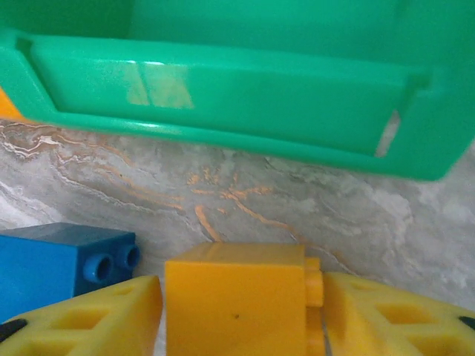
To be in line with the blue lego, the fingertips should slide 2in to the left.
In the wrist camera image, pointing straight at the green container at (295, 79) requires the gripper to move up.
